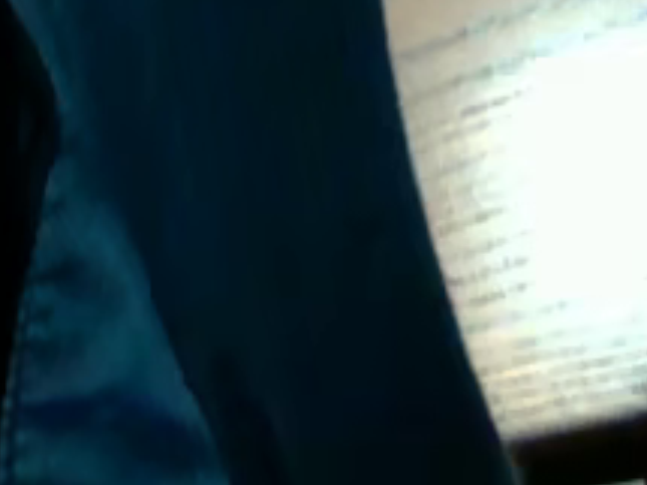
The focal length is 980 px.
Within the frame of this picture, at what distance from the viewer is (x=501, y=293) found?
10.81 inches

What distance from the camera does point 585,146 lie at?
244mm

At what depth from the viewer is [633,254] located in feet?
0.837

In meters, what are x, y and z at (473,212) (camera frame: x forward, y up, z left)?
(0.265, 0.009, -0.041)

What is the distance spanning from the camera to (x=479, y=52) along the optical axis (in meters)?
0.242

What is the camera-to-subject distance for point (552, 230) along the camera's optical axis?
0.259m

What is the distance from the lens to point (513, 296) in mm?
274

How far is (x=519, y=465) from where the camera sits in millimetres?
304

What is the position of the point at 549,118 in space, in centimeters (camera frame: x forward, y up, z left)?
(24.4, 3.1, -5.7)

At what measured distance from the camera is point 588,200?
0.826 ft

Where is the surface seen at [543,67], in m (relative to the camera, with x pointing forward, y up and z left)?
(0.238, 0.043, -0.054)

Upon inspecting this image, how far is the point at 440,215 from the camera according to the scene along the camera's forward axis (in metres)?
0.269
